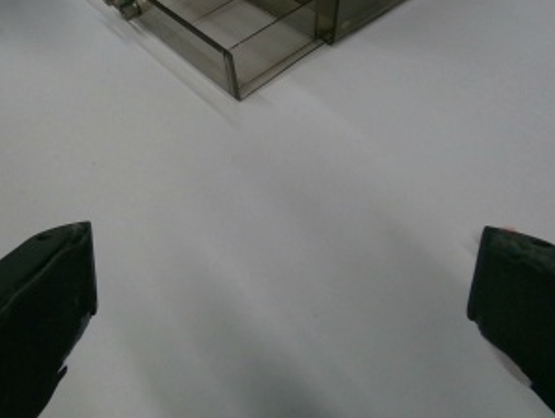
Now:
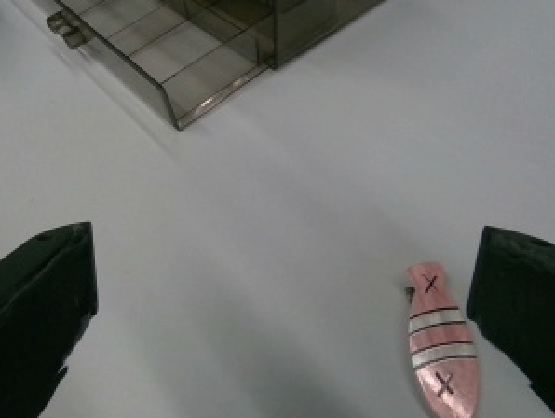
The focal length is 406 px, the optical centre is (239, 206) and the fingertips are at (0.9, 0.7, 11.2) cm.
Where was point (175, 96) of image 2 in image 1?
[237, 65]
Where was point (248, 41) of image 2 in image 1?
[308, 15]
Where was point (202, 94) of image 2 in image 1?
[260, 66]
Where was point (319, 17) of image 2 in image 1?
out of view
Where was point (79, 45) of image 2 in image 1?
[132, 18]
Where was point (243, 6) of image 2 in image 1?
out of view
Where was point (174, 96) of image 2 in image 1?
[236, 65]
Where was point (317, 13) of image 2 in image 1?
out of view
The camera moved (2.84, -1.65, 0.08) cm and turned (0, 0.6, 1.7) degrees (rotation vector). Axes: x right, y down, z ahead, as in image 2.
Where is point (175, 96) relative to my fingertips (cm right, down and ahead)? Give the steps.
In image 1: (237, 65)
Lens distortion: small
Corrected for the turn = (237, 65) rotated by (0, -0.6, -1.7) degrees = (229, 65)
Shift in x = 229 − 175 = 54 px
Pixels from centre = 229 − 239 = -10 px
Depth = (focal length × move right − pixels from centre × move ahead) / shift = (406 × 2.84 − (-10) × 0.08) / 54 = (1153.04 − (-0.8)) / 54 = 1153.84 / 54 = 21.4 cm
Right of the camera = (x − centre x) × depth / focal length = (175 − 239) × 21.4 / 406 = -3.4 cm
Down from the camera = (y − centre y) × depth / focal length = (96 − 206) × 21.4 / 406 = -5.8 cm
From the fingertips = (right, down, depth) − fingertips = (-3.4, -5.8, 21.4) − (0.9, 0.7, 11.2) = (-4.3, -6.5, 10.2) cm
Between the fingers? no
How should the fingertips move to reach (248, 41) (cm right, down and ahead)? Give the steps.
In image 1: (308, 15)
Lens distortion: small
Corrected for the turn = (308, 15) rotated by (0, -0.6, -1.7) degrees = (298, 13)
Shift in x = 298 − 248 = 50 px
Pixels from centre = 298 − 239 = 59 px
Depth = (focal length × move right − pixels from centre × move ahead) / shift = (406 × 2.84 − 59 × 0.08) / 50 = (1153.04 − 4.72) / 50 = 1148.32 / 50 = 23.0 cm
Right of the camera = (x − centre x) × depth / focal length = (248 − 239) × 23.0 / 406 = 0.5 cm
Down from the camera = (y − centre y) × depth / focal length = (41 − 206) × 23.0 / 406 = -9.3 cm
From the fingertips = (right, down, depth) − fingertips = (0.5, -9.3, 23.0) − (0.9, 0.7, 11.2) = (-0.4, -10.0, 11.8) cm
Between the fingers? no
